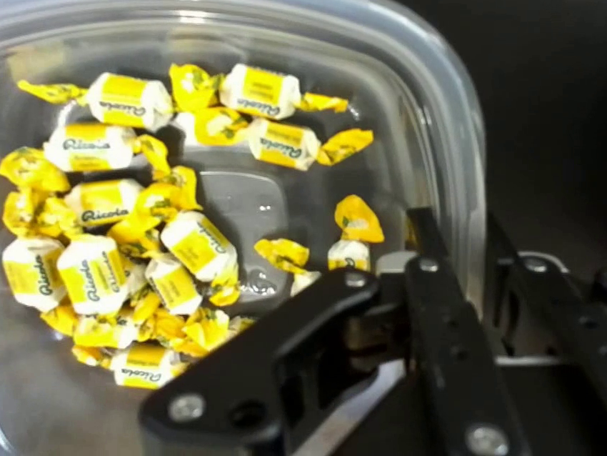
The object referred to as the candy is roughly 2.8 cm long.
